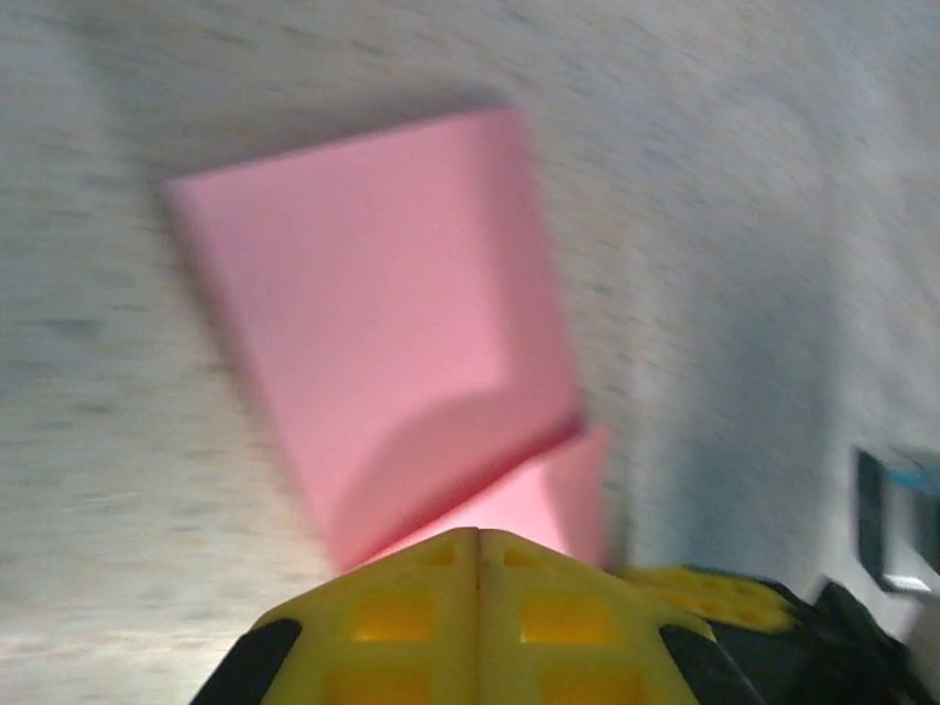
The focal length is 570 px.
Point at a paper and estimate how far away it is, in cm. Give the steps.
Pixel: (382, 323)
Endpoints: (341, 141), (431, 520)
Span in the image = √((431 - 341)² + (520 - 141)²) = 390 px
Real span ≈ 10.6 cm
Depth = focal length × real span / span in the image = 570 × 10.6 / 390 = 15.5 cm
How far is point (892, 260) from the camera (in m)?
0.380
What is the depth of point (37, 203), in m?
0.104
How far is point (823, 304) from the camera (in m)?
0.321
